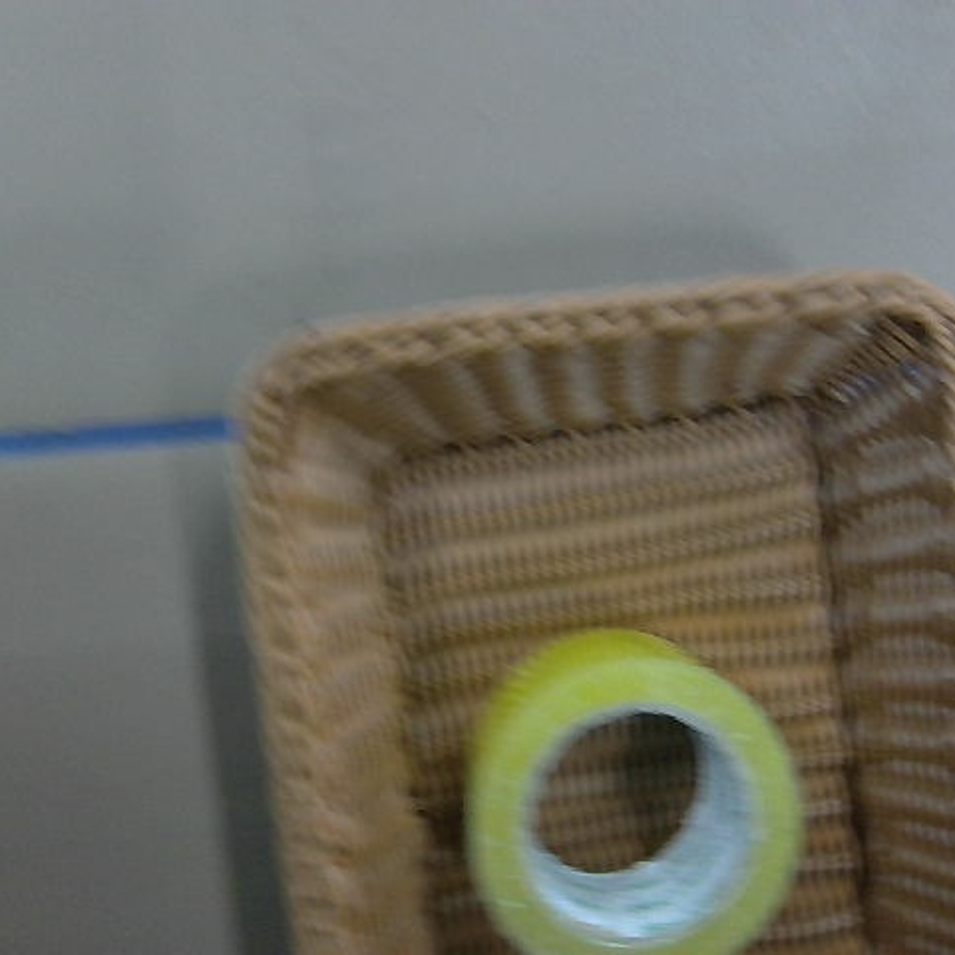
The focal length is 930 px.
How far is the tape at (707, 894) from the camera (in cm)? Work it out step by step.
Real size ~ 11.5 cm
Opposite edges: (468, 792), (796, 792)
Apparent size = 796 - 468 = 328 px
Distance = focal length * real size / apparent size = 930 * 11.5 / 328 = 32.6 cm
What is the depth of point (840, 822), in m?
0.358
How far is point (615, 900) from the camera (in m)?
0.342
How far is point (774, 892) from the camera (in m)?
0.325
